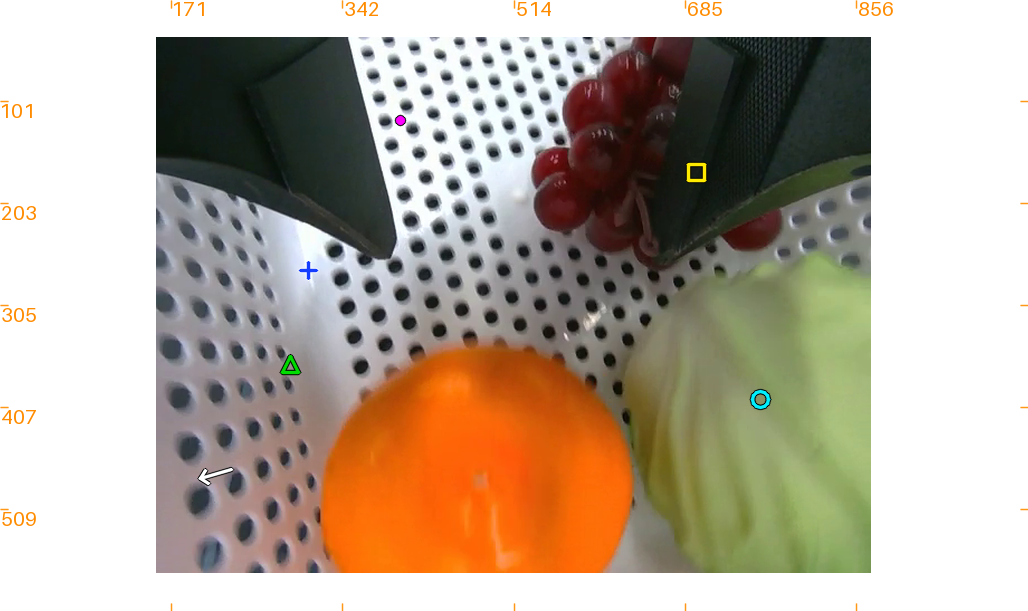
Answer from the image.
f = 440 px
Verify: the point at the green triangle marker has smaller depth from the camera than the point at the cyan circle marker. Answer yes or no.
no

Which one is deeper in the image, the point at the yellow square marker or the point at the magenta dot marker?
the point at the magenta dot marker

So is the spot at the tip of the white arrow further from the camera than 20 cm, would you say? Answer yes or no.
no

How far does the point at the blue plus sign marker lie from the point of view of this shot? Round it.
about 17 cm

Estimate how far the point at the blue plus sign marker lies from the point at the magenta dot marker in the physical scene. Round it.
about 8 cm

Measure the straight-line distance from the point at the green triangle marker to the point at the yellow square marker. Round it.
about 15 cm

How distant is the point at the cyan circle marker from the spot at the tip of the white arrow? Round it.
about 14 cm

